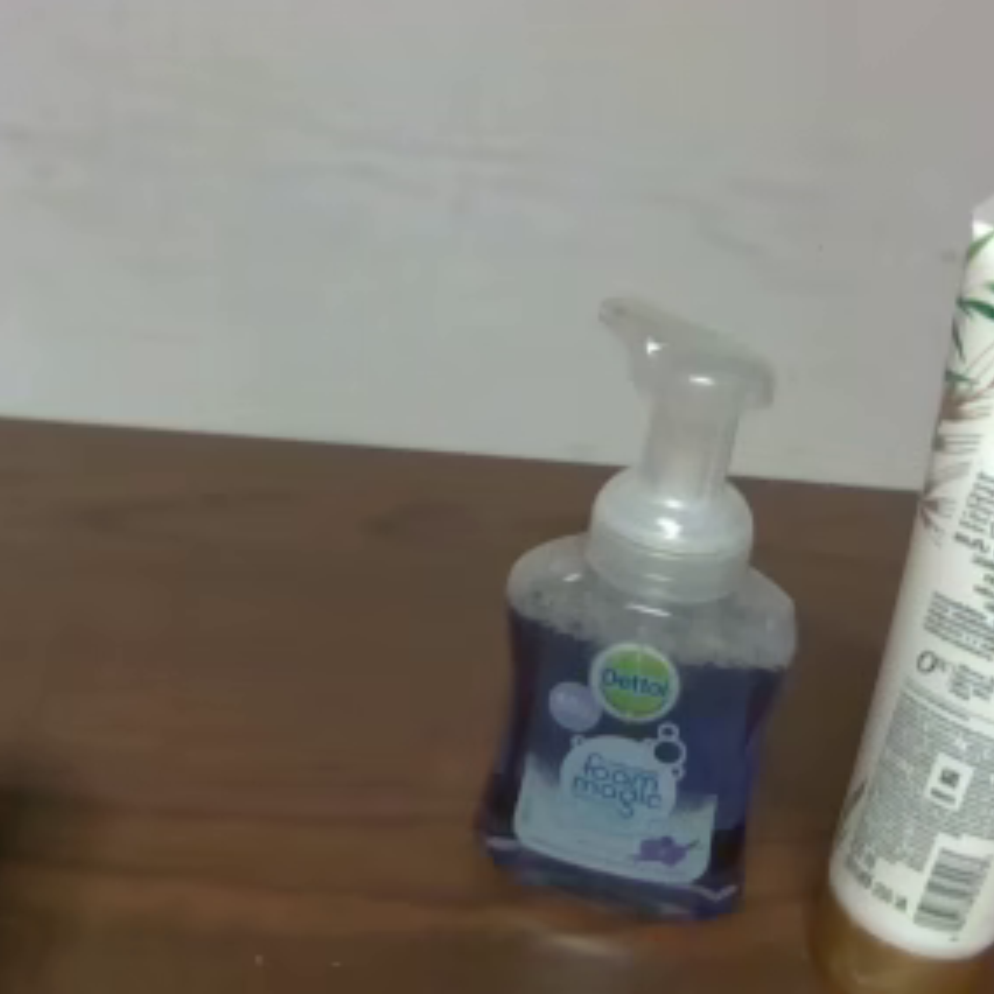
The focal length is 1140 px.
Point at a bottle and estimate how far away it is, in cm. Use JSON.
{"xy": [649, 624], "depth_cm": 28.7}
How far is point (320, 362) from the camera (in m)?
0.584
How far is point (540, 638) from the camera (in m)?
0.304
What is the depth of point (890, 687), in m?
0.291
